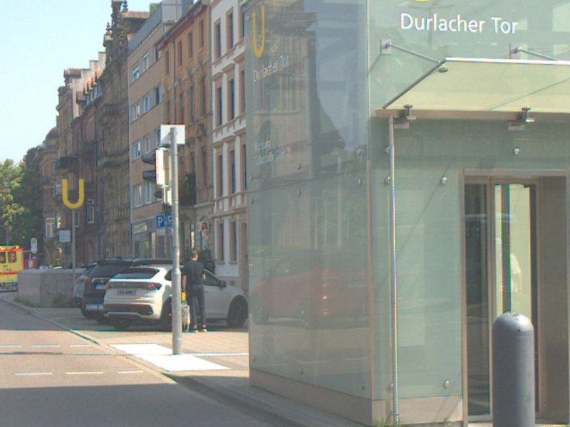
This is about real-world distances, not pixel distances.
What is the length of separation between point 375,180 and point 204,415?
3.03 metres

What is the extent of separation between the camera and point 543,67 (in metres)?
10.4

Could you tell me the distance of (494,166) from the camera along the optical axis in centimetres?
1018

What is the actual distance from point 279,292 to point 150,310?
14108 millimetres

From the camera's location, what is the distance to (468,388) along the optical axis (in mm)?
10053

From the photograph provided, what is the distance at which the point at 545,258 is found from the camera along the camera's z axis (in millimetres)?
10816

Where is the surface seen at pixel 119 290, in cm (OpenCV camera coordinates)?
(-380, 168, 2611)

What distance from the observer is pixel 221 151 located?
6068cm

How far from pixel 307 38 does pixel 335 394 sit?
3.32 meters

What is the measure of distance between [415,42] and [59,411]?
4.93 meters

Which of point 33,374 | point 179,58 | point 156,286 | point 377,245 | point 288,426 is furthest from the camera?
point 179,58

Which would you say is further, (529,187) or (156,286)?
(156,286)

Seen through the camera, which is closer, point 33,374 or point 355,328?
point 355,328

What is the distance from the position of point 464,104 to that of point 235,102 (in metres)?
48.5

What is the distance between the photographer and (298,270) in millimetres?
11523

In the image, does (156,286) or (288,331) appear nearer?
(288,331)

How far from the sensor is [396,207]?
31.9 ft

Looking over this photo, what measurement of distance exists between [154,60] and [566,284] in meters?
70.3

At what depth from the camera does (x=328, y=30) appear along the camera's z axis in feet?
35.5

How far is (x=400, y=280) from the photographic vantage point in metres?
9.68

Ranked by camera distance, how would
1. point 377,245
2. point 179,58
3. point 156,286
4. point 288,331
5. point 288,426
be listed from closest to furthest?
point 377,245
point 288,426
point 288,331
point 156,286
point 179,58

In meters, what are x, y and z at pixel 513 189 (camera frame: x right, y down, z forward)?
(2.29, -0.23, 11.81)

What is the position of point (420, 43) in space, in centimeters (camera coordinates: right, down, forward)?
(115, -138, 1000)
